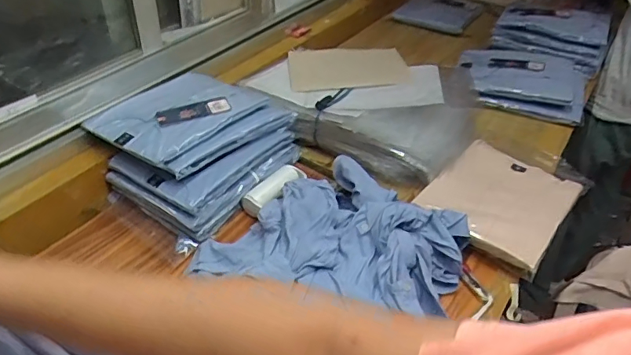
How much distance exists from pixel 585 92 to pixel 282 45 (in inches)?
31.12

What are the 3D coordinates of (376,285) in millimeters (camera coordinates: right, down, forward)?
(84, 149, 679)

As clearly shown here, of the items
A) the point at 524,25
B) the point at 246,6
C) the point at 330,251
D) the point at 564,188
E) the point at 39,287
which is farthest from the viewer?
the point at 524,25

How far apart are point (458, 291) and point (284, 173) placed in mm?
344

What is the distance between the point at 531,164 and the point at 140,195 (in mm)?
717

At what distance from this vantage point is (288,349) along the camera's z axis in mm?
312

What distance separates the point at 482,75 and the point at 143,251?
33.58 inches

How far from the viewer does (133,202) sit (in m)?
0.82

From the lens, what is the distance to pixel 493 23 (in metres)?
1.53

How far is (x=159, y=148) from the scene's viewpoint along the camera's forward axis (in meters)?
0.75

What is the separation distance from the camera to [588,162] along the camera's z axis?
1.40 metres

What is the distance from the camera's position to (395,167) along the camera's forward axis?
0.89 meters

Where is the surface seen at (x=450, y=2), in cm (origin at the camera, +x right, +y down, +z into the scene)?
(43.7, -56.3, 159.0)

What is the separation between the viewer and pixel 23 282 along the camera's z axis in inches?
11.51

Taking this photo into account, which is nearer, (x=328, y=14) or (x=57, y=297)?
(x=57, y=297)

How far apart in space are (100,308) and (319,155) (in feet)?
2.20

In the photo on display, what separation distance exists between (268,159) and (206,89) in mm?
176

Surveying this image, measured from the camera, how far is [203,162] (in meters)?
0.77

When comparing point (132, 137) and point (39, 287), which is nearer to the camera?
point (39, 287)

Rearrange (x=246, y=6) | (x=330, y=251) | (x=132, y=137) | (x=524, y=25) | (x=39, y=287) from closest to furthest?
(x=39, y=287), (x=330, y=251), (x=132, y=137), (x=246, y=6), (x=524, y=25)

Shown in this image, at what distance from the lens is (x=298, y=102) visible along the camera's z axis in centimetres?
93.3

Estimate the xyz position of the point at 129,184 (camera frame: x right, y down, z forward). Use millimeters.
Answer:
(-302, 11, 799)

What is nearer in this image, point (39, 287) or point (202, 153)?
point (39, 287)
